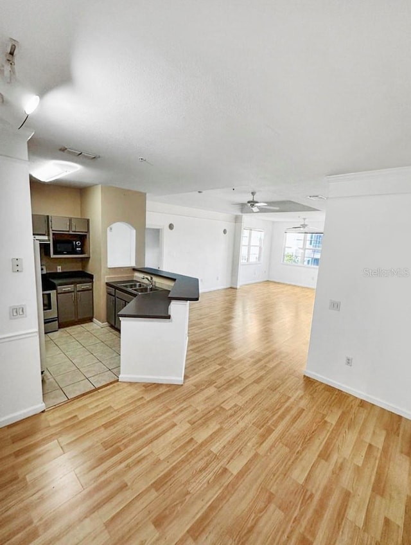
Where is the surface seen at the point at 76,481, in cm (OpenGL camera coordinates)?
(-93, -150, -172)

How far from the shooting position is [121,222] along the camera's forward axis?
4.70m

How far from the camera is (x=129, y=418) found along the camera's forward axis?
2348mm

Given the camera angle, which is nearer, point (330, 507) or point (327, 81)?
point (327, 81)

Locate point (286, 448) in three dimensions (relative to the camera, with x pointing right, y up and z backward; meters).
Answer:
(0.70, -1.54, -2.10)

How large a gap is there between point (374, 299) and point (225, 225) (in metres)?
6.02

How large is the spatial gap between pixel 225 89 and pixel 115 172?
2.47m

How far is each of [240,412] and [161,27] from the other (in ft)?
9.70

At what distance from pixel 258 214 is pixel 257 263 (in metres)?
2.28

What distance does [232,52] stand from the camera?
1102 millimetres

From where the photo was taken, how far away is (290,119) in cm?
167

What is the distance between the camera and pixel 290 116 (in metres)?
1.64

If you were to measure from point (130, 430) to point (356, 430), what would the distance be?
2.20 metres

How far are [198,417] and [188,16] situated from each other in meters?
2.86

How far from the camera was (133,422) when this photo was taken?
230 cm

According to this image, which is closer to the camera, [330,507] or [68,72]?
[68,72]

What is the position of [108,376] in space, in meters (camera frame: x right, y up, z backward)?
(-1.24, -1.32, -3.05)

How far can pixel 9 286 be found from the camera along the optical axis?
2.13m

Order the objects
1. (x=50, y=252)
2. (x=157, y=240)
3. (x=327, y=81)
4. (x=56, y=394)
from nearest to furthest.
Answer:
1. (x=327, y=81)
2. (x=56, y=394)
3. (x=50, y=252)
4. (x=157, y=240)

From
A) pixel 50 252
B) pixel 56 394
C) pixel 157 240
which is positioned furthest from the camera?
pixel 157 240

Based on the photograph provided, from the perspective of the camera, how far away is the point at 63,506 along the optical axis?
1559mm

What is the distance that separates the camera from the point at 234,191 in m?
4.78

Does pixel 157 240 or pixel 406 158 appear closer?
pixel 406 158
